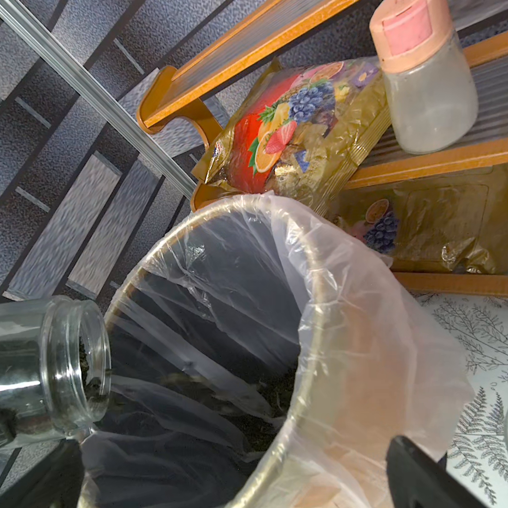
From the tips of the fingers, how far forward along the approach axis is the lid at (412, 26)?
206 millimetres
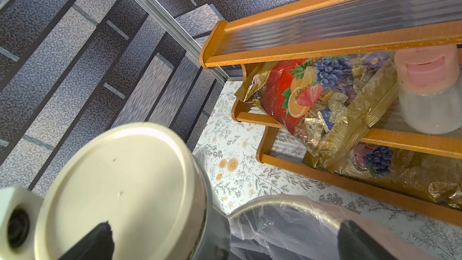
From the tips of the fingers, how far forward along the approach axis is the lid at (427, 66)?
153 millimetres
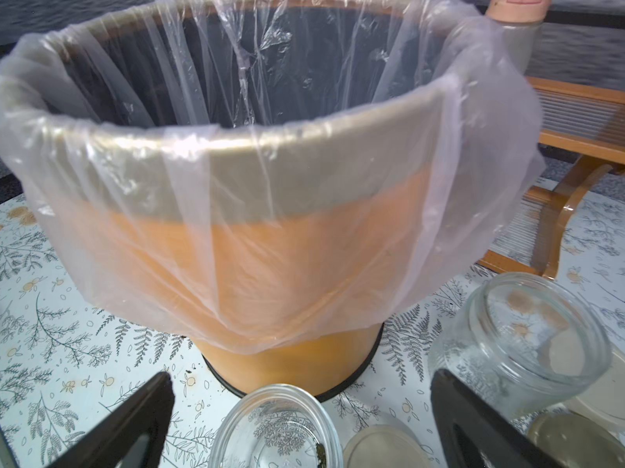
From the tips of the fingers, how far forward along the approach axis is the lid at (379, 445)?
66 millimetres
